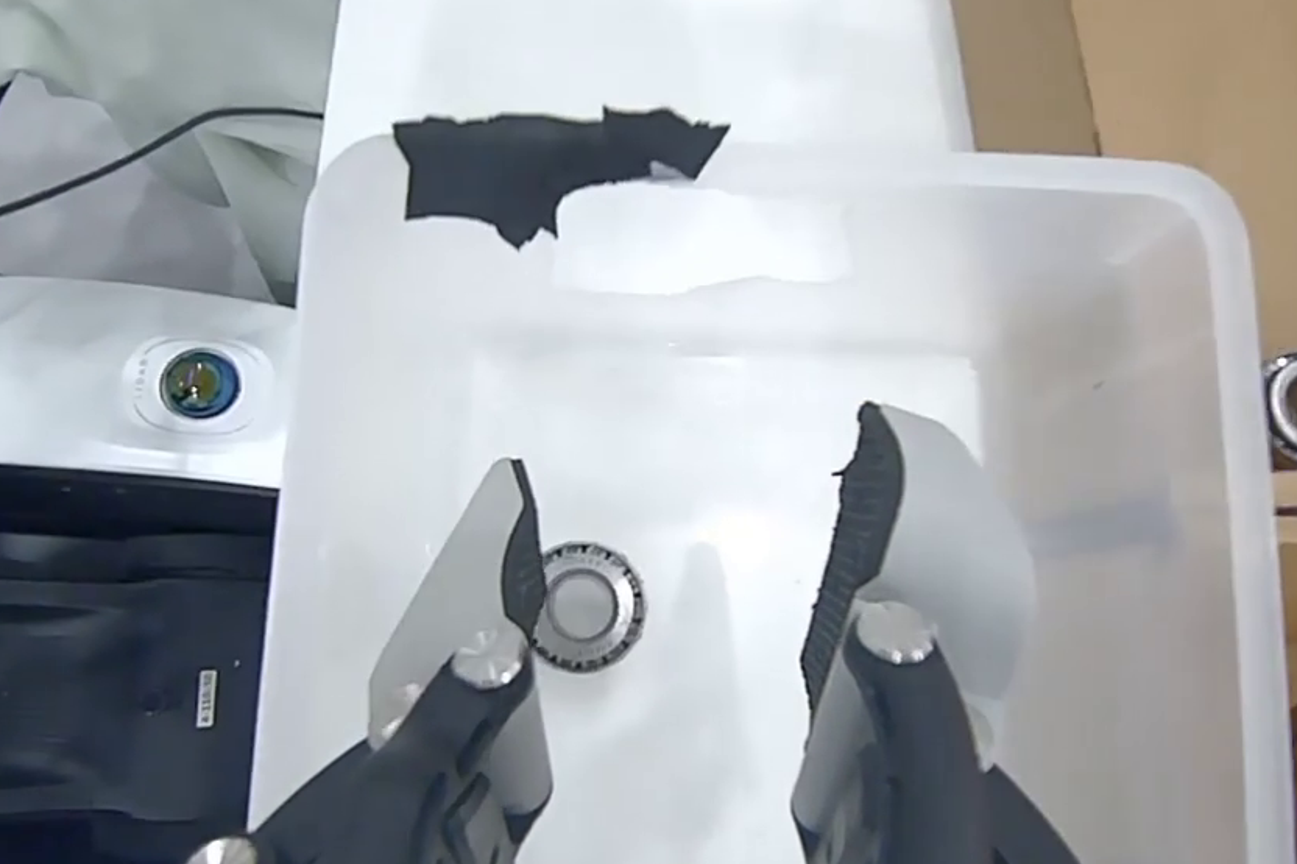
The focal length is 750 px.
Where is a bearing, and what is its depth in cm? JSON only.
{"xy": [585, 605], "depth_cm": 22.1}
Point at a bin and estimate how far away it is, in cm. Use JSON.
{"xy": [1232, 297], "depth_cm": 15.0}
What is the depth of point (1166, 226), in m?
0.16
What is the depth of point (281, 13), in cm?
43.1
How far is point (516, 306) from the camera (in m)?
0.25
